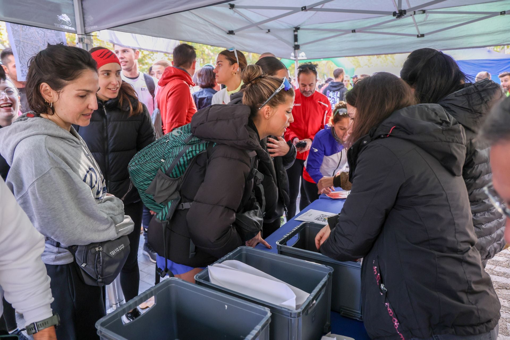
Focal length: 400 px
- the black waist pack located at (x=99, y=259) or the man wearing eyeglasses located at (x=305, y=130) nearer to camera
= black waist pack
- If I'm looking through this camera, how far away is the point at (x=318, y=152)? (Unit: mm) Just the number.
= 2905
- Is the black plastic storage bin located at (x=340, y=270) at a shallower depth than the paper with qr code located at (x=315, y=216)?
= yep
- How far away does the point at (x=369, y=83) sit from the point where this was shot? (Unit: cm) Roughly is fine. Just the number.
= 131
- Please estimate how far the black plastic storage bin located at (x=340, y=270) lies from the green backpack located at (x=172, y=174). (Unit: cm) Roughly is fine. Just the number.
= 73
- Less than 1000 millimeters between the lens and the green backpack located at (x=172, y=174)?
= nope
